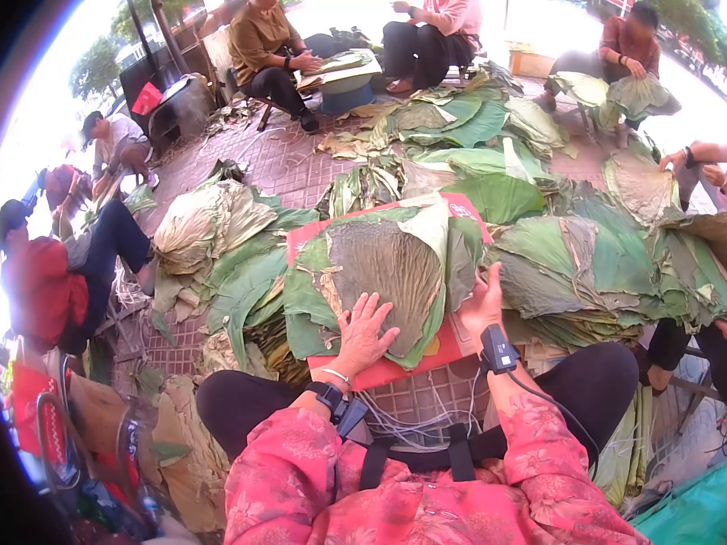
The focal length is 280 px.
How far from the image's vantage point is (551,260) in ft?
1.596

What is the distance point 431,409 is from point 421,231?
1.482 feet

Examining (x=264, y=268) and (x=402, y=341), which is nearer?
(x=402, y=341)

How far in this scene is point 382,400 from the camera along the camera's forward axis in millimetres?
675

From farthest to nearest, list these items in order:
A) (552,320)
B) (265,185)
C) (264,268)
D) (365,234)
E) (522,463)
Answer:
(265,185) > (264,268) > (365,234) > (552,320) > (522,463)

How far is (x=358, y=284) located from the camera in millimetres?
557

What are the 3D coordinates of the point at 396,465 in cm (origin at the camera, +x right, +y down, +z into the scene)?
(3.6, 27.3, 32.4)

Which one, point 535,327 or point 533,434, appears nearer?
point 533,434

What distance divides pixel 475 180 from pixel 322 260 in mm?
489

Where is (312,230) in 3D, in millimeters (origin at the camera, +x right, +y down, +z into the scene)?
(-122, -100, 653)

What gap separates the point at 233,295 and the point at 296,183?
1.787 feet

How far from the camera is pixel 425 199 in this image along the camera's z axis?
65.5cm

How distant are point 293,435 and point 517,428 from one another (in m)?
0.291

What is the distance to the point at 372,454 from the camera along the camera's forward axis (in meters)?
0.353

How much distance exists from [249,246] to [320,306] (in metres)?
0.552

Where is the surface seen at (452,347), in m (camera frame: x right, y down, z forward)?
(0.164, 0.141, 0.490)

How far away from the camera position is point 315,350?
51.6 centimetres

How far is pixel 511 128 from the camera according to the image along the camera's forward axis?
38.87 inches

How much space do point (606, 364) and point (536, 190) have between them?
0.554 meters

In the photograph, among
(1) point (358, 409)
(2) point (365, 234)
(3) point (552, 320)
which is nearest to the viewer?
(1) point (358, 409)

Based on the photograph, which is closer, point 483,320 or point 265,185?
point 483,320

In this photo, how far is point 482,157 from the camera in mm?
857

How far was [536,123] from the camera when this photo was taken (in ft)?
3.217
